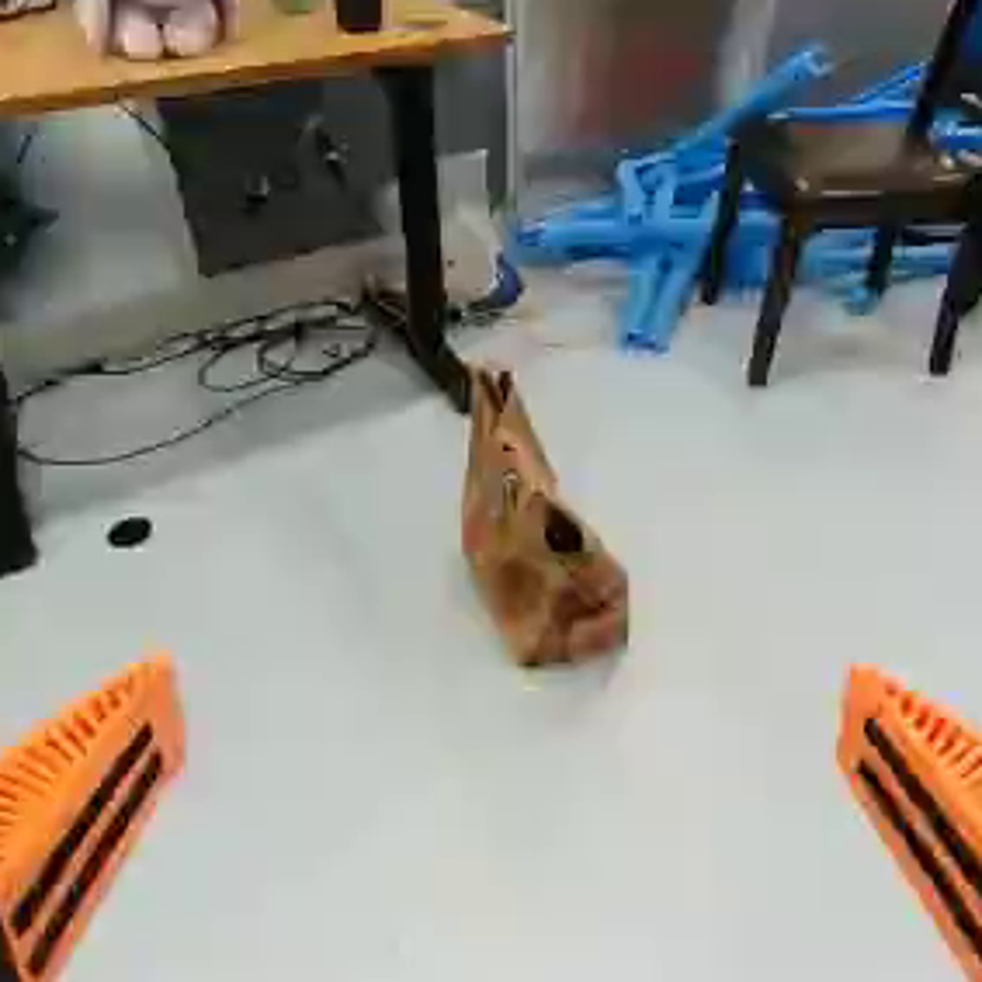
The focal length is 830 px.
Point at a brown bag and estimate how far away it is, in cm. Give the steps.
Location: (553, 591)
Opposite edges: (469, 416), (588, 655)
Size in pixels = √((588 − 469)² + (655 − 416)²) = 267 px
Actual size ≈ 39.3 cm
Depth = focal length × actual size ÷ size in pixels = 830 × 39.3 ÷ 267 = 122.2 cm
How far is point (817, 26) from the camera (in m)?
2.453
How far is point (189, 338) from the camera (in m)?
1.938
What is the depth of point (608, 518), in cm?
147.4
